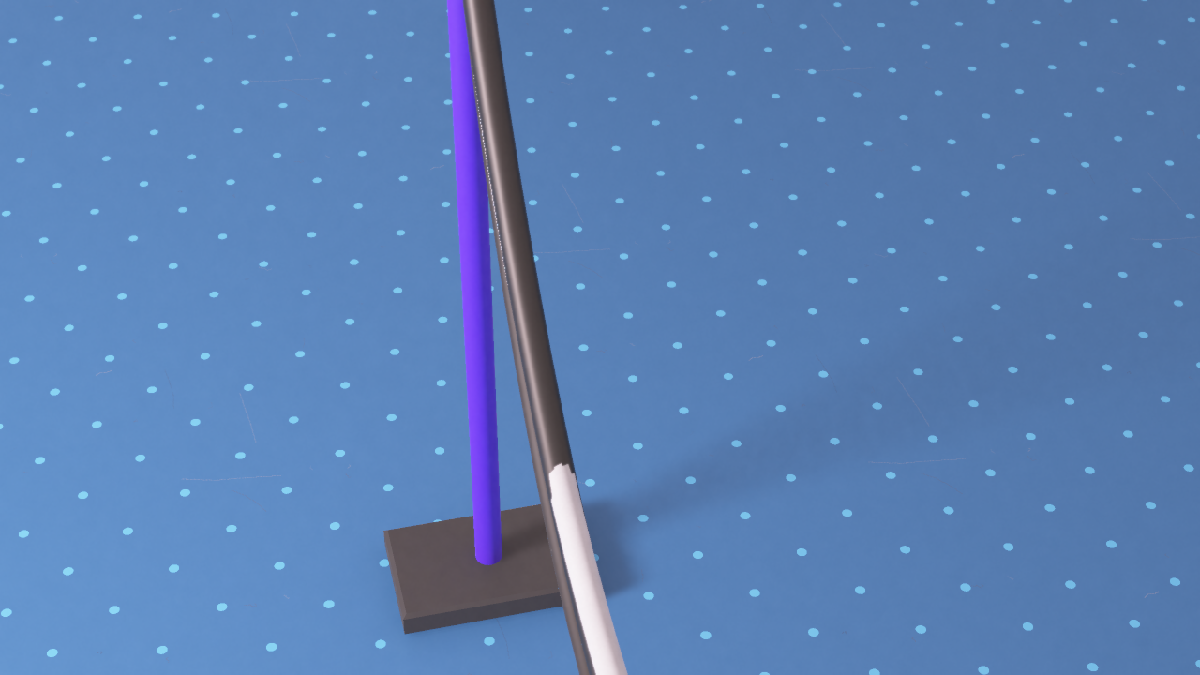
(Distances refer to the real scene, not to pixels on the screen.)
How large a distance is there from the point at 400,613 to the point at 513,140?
333 millimetres

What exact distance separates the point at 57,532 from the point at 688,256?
0.409 meters

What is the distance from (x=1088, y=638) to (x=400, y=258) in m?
0.471

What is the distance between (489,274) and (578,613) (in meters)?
0.226

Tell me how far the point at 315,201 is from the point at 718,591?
1.311 feet

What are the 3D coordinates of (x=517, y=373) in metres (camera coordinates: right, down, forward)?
(-0.033, 0.014, 0.848)

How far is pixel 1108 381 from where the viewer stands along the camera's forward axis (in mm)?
1214

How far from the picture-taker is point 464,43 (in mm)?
876

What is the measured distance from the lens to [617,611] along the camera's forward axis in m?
1.085

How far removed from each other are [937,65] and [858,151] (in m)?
0.116

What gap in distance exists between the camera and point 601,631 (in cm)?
76.9

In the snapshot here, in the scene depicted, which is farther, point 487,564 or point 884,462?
point 884,462

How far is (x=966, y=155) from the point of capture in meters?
1.372

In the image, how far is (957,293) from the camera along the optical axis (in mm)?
1270

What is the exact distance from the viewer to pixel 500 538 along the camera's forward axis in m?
1.081

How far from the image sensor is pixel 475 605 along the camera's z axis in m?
1.070

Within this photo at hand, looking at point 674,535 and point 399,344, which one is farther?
point 399,344

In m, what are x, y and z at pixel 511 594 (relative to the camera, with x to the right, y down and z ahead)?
(-0.044, 0.129, 1.073)

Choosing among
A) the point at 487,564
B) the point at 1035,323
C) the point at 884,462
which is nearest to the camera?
the point at 487,564

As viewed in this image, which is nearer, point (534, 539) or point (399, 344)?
point (534, 539)

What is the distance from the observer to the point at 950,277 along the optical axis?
4.203 feet

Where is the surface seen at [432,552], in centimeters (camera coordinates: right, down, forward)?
(-8.6, 11.0, 109.4)

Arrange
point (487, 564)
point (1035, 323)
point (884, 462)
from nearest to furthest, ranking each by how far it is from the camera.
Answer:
point (487, 564)
point (884, 462)
point (1035, 323)
